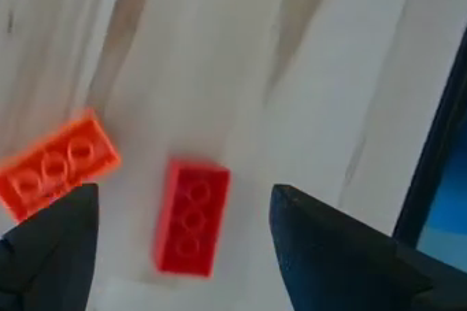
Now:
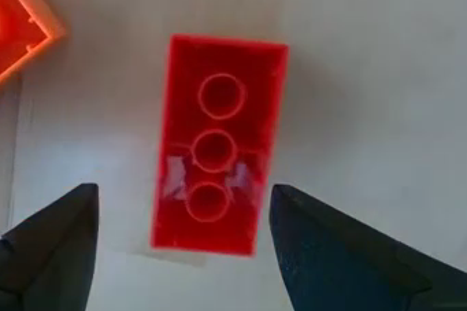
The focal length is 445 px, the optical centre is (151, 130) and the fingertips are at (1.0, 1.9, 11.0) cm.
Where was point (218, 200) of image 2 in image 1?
[193, 246]
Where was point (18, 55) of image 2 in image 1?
[97, 169]
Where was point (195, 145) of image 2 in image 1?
[185, 217]
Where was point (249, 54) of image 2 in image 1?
[213, 173]
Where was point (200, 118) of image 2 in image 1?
[188, 203]
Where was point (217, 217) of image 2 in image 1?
[192, 254]
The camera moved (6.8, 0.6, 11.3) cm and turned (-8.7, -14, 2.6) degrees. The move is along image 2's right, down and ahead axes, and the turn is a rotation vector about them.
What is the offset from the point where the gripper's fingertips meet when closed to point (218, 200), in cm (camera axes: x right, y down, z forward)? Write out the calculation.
Match in image 1: (193, 246)
Lens distortion: small
With the camera's turn undone = (193, 246) rotated by (8.7, 14, -2.6) degrees = (309, 176)
Parallax in x = 309 - 218 = 91 px
Pixels from centre = 309 - 151 = 158 px
Depth = (focal length * move right - pixels from centre * move ahead) / parallax = (445 * 6.8 - 158 * 11.3) / 91 = (3026 - 1785.4) / 91 = 1240.6 / 91 = 13.6 cm
Right of the camera = (x - centre x) * depth / focal length = (218 - 151) * 13.6 / 445 = 2.0 cm
Down from the camera = (y - centre y) * depth / focal length = (200 - 130) * 13.6 / 445 = 2.1 cm
From the fingertips = (right, down, depth) - fingertips = (2.0, 2.1, 13.6) - (1.0, 1.9, 11.0) = (1.0, 0.2, 2.6) cm
Between the fingers? no
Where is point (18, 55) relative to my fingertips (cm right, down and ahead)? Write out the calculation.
Match in image 1: (97, 169)
Lens distortion: small
With the camera's turn undone = (97, 169) rotated by (8.7, 14, -2.6) degrees = (207, 101)
Parallax in x = 207 - 18 = 189 px
Pixels from centre = 207 - 151 = 56 px
Depth = (focal length * move right - pixels from centre * move ahead) / parallax = (445 * 6.8 - 56 * 11.3) / 189 = (3026 - 632.8) / 189 = 2393.2 / 189 = 12.7 cm
Right of the camera = (x - centre x) * depth / focal length = (18 - 151) * 12.7 / 445 = -3.8 cm
Down from the camera = (y - centre y) * depth / focal length = (55 - 130) * 12.7 / 445 = -2.1 cm
From the fingertips = (right, down, depth) - fingertips = (-3.8, -2.1, 12.7) - (1.0, 1.9, 11.0) = (-4.8, -4.0, 1.7) cm
Between the fingers? no
